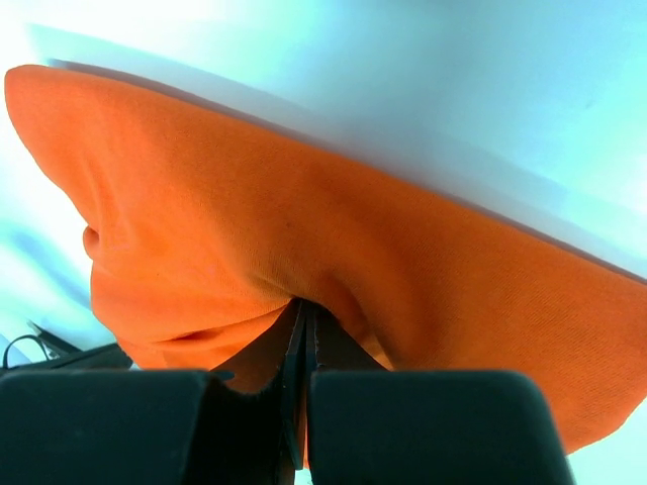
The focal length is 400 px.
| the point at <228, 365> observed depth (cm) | 8.1 |
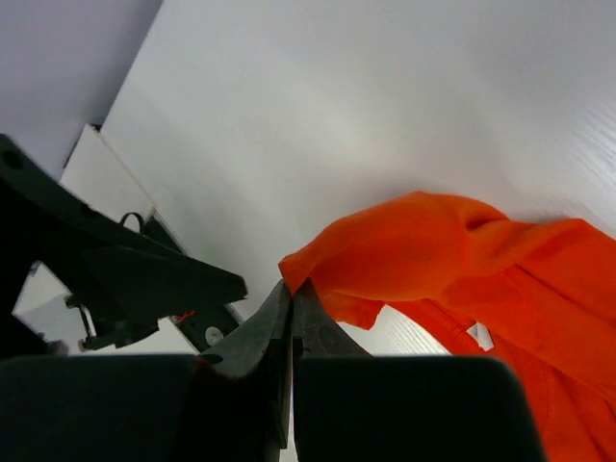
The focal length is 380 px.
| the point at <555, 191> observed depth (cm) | 31.8 |
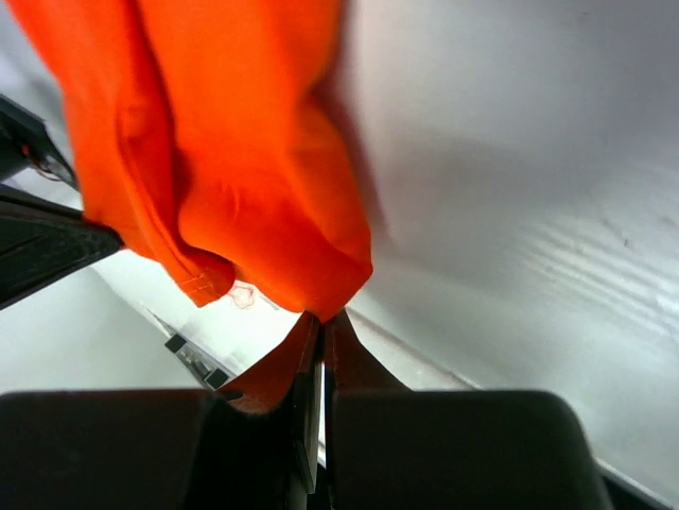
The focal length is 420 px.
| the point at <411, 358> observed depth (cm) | 20.1 |
